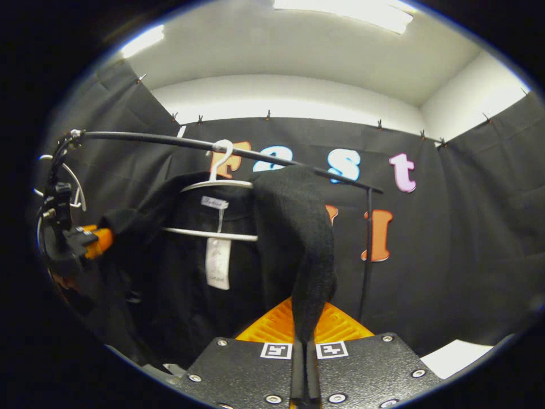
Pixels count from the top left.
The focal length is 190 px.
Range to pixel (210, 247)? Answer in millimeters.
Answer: Around 289 mm.
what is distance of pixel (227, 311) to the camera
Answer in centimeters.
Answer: 26.1 cm or so.
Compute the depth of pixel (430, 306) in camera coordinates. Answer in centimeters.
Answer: The depth is 62.7 cm.
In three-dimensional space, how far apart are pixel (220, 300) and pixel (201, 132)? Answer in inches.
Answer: Estimated: 52.5 in.
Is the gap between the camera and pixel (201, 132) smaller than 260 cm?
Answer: Yes.
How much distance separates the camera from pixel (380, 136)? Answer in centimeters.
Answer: I'd estimate 99.2 cm.
